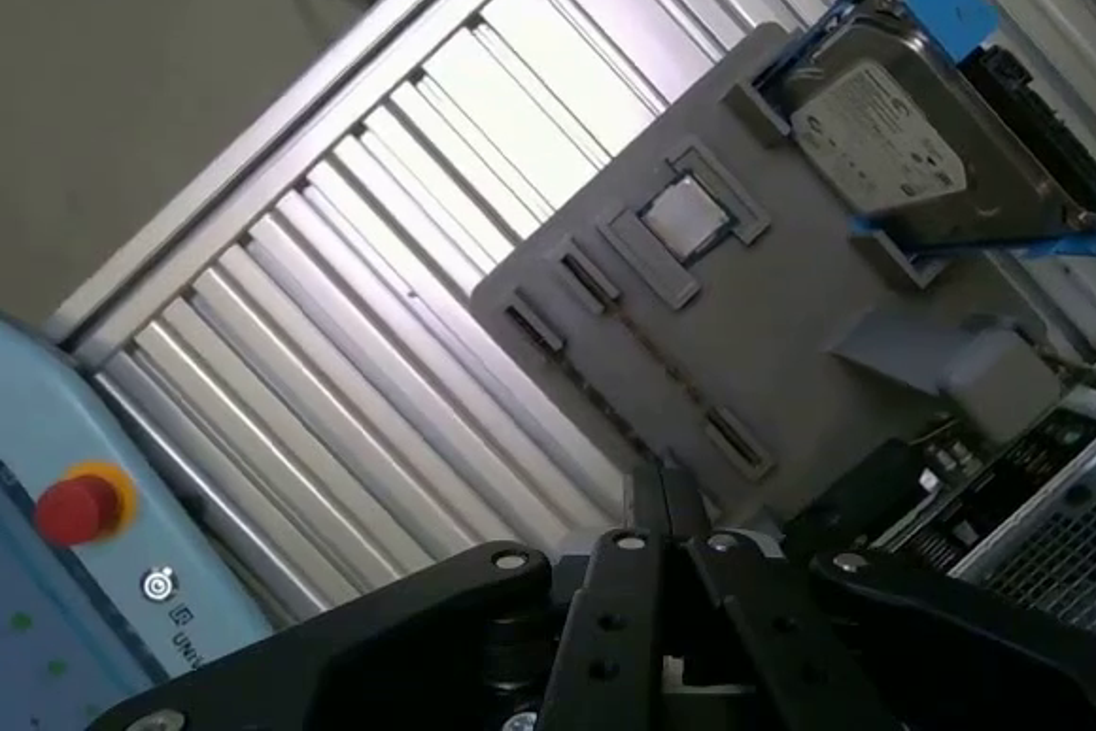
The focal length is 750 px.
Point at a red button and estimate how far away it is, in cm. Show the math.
Position in the image: (78, 509)
Edges: (70, 480), (85, 540)
Size in the image = sqrt((85 - 70)^2 + (540 - 480)^2) = 62 px
Physical size ≈ 2.7 cm
Depth = focal length * physical size / size in the image = 750 * 2.7 / 62 = 32.7 cm
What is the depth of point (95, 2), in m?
1.01
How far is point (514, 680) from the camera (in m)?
0.10
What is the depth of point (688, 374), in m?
0.37
